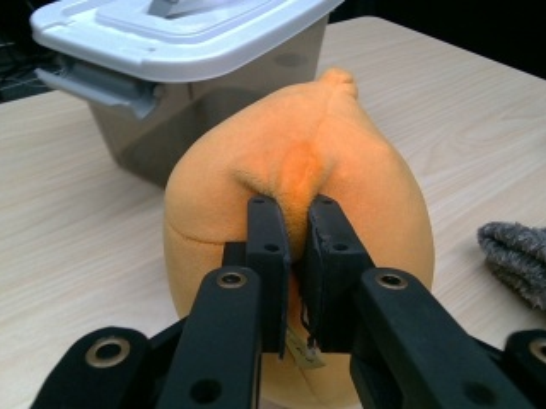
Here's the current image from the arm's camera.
### How far does the camera sit from point <371, 302>?
(a) 0.9 inches
(b) 1.3 inches
(c) 2.7 inches
(d) 1.9 inches
(c) 2.7 inches

### Find the real distance, not the image one, between point <394, 196> and point <50, 222>.
(a) 42.9 inches
(b) 21.6 inches
(c) 5.5 inches
(d) 10.9 inches
(d) 10.9 inches

### the camera and point <17, 224> less than 20 inches apart?
(a) No
(b) Yes
(b) Yes

### closer to camera: point <394, 196> or point <89, 246>?
(a) point <394, 196>
(b) point <89, 246>
(a) point <394, 196>

### Is point <50, 222> further away from the camera than point <135, 48>?
(a) No
(b) Yes
(b) Yes

### What distance separates point <521, 302> from the camera?
(a) 10.2 inches
(b) 5.9 inches
(c) 3.4 inches
(d) 1.9 inches
(a) 10.2 inches

